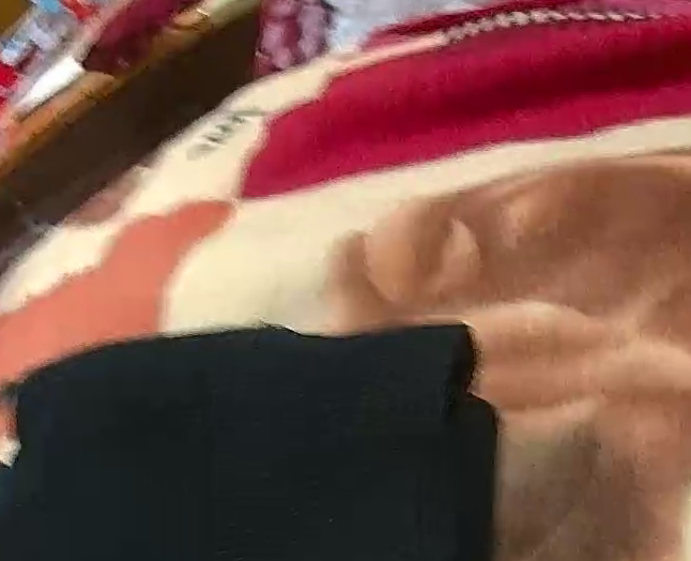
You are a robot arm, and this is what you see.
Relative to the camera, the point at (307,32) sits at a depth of 46.2 centimetres.
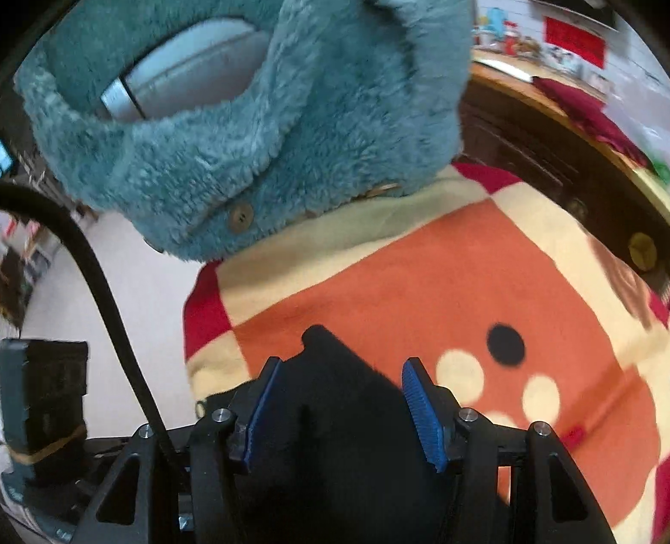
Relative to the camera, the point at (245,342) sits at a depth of 18.8 centimetres.
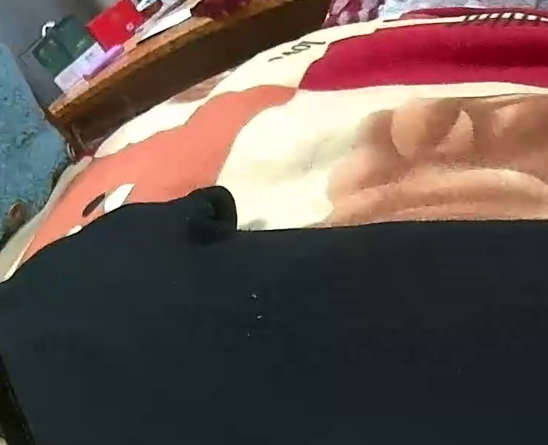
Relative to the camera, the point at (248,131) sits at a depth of 28.9 centimetres.
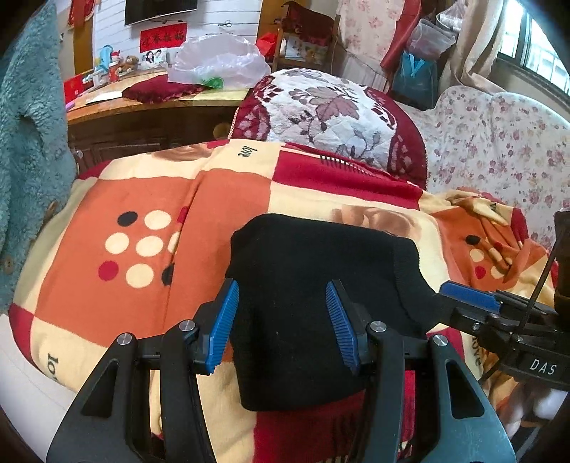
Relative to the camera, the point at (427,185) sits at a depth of 50.5 centimetres.
